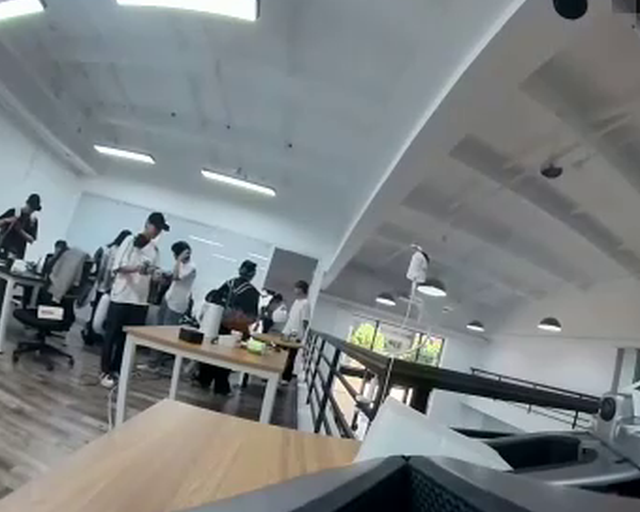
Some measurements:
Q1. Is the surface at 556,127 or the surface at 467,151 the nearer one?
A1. The surface at 556,127 sits closer.

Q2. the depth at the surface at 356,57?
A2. The camera is 2.77m from the surface at 356,57.

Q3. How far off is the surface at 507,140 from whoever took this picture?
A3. Its depth is about 2.75m.

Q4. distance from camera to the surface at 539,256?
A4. Depth: 4.17m.

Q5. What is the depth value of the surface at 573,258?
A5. Approximately 3.81m.

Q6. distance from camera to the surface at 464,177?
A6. The depth is 3.55m.

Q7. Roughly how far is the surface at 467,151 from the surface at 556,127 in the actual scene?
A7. 1.08m

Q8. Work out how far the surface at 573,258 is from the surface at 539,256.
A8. It comes to 0.65m.

